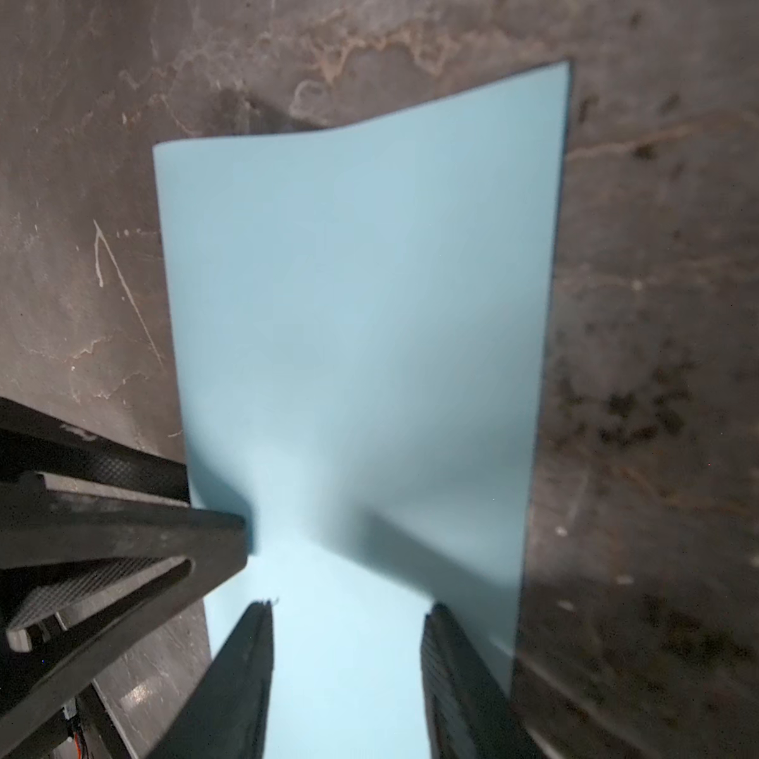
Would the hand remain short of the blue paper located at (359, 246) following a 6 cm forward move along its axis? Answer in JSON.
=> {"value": false}
